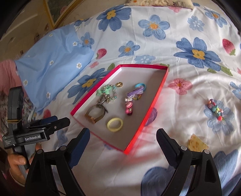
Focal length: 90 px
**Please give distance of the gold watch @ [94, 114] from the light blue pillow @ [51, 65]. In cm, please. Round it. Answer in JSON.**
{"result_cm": 72}

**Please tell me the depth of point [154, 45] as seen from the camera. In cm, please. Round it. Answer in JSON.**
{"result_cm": 44}

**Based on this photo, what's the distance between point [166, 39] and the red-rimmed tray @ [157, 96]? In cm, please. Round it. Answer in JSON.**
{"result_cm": 42}

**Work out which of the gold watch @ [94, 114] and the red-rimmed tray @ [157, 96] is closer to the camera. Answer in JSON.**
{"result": "red-rimmed tray"}

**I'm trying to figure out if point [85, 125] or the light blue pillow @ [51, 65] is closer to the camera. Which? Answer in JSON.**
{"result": "point [85, 125]"}

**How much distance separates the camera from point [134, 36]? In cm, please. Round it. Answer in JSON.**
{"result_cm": 46}

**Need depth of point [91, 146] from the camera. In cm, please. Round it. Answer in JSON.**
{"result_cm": 19}

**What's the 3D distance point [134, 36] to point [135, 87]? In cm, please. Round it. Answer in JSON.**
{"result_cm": 41}

